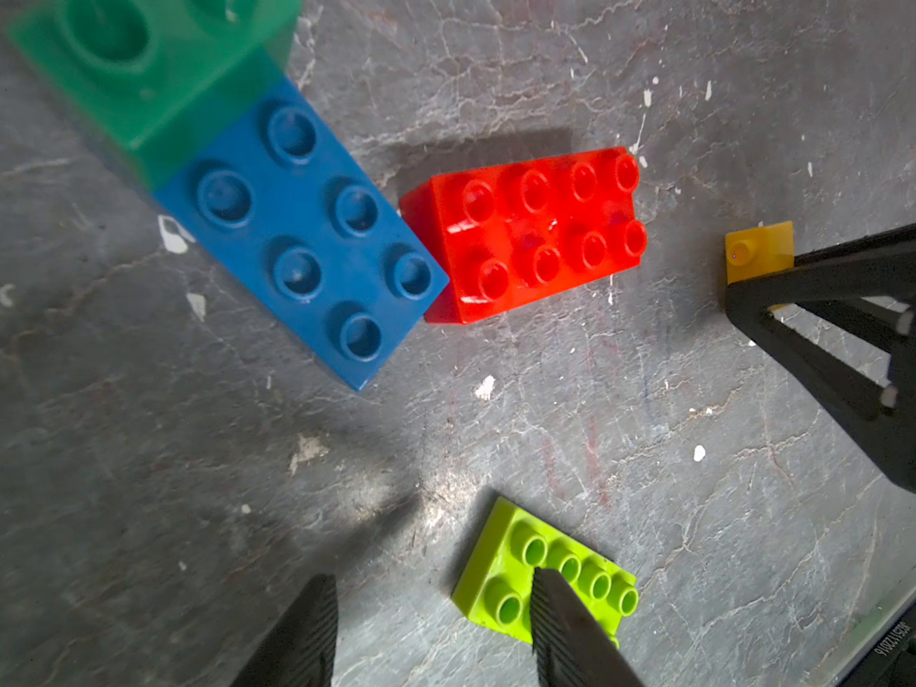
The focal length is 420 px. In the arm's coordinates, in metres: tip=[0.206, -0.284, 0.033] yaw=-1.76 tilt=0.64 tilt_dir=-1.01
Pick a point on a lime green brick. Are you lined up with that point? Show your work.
Lime green brick: pixel (518, 544)
Spot straight below the gripper: (396, 557)
Gap right in the image ≈ 0.031 m
Gap up in the image ≈ 0.002 m
Image right, in the arm's axes = (cos(yaw), sin(yaw)) = (cos(-1.76), sin(-1.76)) = (-0.188, -0.982)
Image up, in the arm's axes = (-sin(yaw), cos(yaw)) = (0.982, -0.188)
Move = gap right * image right + gap up * image up = 0.031 * (-0.188, -0.982) + 0.002 * (0.982, -0.188) = (-0.004, -0.031) m
Target = tip + move = (0.206, -0.284) + (-0.004, -0.031) = (0.202, -0.315) m
Length of the move = sqrt((-0.004)^2 + (-0.031)^2) = 0.031 m
Lined up (within 0.02 m)? 0.031 >= 0.02, so no
